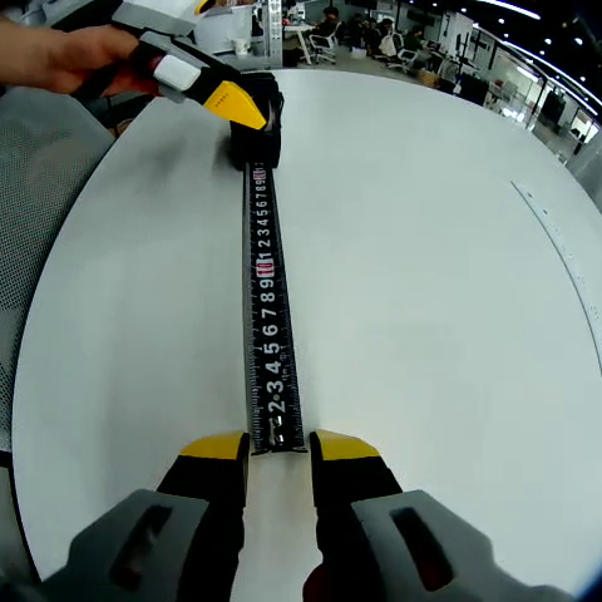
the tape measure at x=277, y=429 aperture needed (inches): 1
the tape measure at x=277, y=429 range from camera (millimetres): 114
